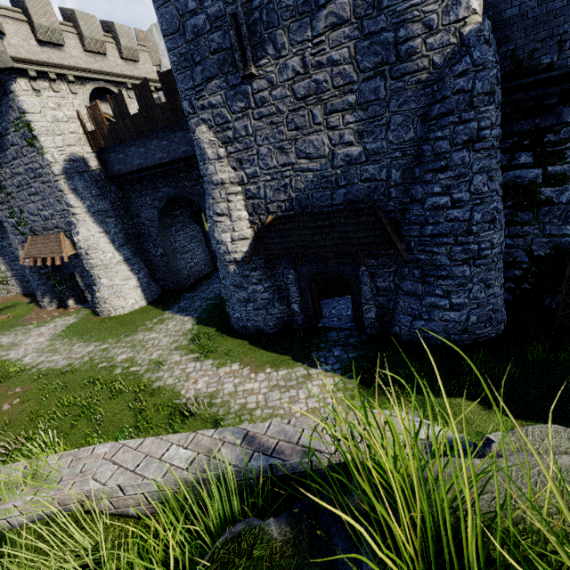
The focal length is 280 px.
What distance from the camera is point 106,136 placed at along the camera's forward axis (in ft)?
55.0

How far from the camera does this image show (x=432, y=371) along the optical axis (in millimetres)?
8805

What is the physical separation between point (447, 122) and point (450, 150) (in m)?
0.73

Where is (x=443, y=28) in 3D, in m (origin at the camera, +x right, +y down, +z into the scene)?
(4.05, -6.56, 7.30)

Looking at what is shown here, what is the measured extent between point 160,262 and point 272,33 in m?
16.1

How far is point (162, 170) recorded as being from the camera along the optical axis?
1655cm

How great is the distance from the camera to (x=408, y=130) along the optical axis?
28.1 feet

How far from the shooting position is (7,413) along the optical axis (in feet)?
39.4

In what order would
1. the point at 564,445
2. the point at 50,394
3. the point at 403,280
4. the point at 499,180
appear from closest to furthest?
the point at 564,445 < the point at 499,180 < the point at 403,280 < the point at 50,394

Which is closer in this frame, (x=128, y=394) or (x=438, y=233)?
(x=438, y=233)

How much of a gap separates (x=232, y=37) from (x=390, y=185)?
7.03m

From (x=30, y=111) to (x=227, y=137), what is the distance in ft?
40.8

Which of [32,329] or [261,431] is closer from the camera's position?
[261,431]

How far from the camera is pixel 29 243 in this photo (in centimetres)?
2027

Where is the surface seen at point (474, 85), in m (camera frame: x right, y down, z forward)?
(4.88, -5.16, 7.36)

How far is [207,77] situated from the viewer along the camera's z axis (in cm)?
1027

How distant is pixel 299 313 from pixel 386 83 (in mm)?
9028

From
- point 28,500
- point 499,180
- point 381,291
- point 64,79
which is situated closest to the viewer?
point 28,500

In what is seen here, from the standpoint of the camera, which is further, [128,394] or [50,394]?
[50,394]

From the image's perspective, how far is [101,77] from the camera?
1781 cm

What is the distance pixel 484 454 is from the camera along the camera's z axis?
208 cm

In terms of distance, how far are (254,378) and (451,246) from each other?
818 cm

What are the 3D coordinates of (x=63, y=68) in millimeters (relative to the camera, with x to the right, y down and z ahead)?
(-12395, -12145, 15961)
